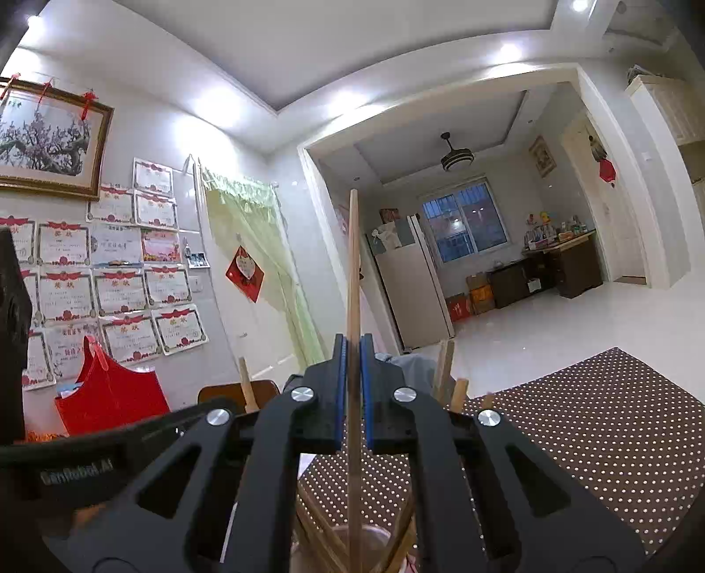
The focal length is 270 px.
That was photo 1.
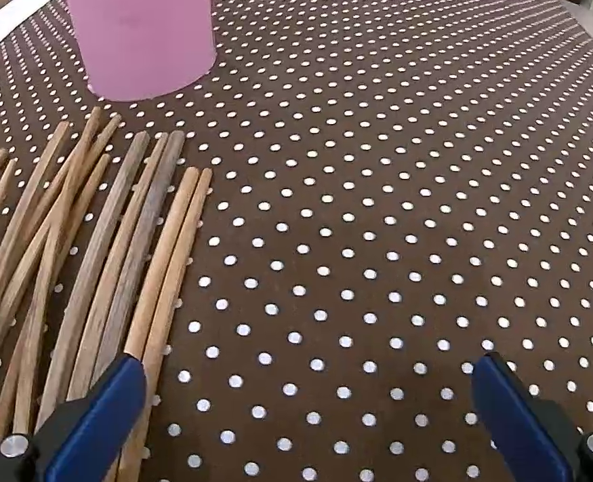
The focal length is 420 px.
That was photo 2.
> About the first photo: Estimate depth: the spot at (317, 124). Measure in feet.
Roughly 7.8 ft from the viewpoint.
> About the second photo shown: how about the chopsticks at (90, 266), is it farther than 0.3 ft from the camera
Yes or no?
Yes
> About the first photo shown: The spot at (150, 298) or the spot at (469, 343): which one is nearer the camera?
The spot at (150, 298) sits closer.
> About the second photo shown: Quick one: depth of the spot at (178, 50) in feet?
I'd say 0.7 ft.
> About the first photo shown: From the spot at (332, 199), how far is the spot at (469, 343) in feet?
It's about 7.5 ft.
